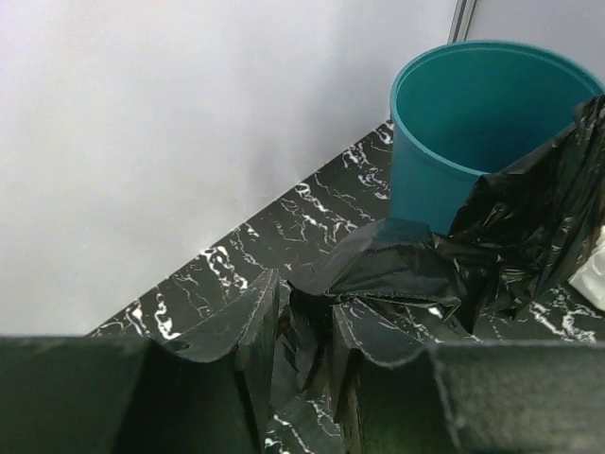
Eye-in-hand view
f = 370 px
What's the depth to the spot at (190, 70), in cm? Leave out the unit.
44.3
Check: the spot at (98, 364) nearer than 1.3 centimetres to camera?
Nope
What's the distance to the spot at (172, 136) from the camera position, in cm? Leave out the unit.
48.5
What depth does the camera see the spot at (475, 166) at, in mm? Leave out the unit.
647
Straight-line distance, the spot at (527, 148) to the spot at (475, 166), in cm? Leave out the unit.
10.4
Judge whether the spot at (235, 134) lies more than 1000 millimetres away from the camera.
Nope
